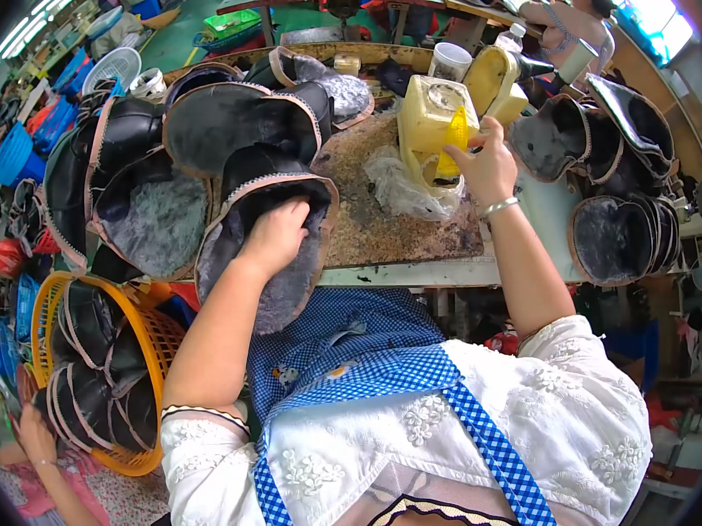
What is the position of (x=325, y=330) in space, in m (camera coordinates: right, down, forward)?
(-0.054, 0.142, 0.553)

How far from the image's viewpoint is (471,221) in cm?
43.6

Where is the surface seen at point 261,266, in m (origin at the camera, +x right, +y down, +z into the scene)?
(-0.107, 0.004, 0.310)

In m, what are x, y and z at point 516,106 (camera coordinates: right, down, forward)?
(0.372, -0.351, 0.445)

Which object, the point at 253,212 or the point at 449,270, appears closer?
the point at 253,212

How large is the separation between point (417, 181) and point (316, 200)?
0.163m

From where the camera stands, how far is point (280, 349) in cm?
53.4

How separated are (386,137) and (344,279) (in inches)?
10.86

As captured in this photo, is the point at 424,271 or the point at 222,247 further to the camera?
the point at 424,271

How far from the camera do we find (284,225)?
0.328 meters

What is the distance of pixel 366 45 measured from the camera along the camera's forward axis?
0.478m

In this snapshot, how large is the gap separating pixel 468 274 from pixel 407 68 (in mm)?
499

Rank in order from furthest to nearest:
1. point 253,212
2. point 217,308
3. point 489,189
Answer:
point 253,212, point 489,189, point 217,308

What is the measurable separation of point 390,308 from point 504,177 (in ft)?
1.121

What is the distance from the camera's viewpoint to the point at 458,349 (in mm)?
257

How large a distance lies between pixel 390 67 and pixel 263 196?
1.480 ft

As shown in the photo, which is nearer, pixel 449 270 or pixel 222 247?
pixel 222 247

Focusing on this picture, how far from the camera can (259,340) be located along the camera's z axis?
559 mm

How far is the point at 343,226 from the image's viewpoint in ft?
1.387

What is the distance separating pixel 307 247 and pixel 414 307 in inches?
10.85

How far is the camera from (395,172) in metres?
0.398

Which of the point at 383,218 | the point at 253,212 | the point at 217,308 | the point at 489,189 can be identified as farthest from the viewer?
the point at 383,218

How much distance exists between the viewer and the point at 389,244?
419mm
